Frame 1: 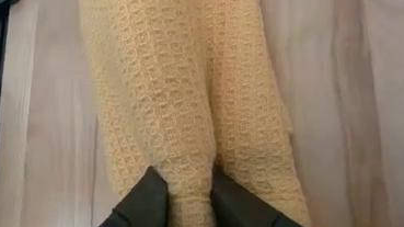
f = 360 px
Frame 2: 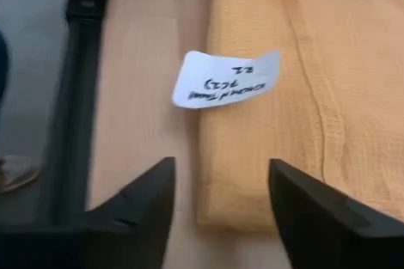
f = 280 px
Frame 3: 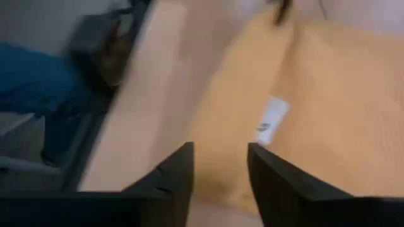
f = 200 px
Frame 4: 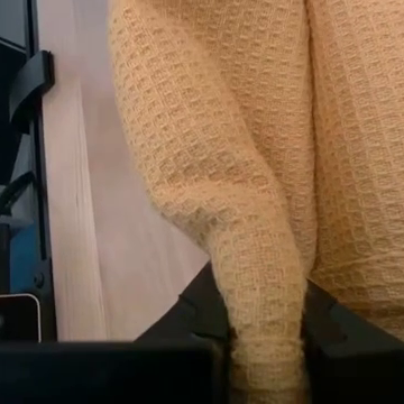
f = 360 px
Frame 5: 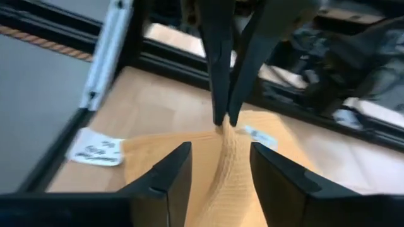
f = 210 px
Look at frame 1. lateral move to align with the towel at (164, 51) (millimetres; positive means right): -8
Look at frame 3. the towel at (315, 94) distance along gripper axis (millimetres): 94
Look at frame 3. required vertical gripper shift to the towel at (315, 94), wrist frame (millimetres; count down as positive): -5
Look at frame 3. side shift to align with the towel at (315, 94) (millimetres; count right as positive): 98
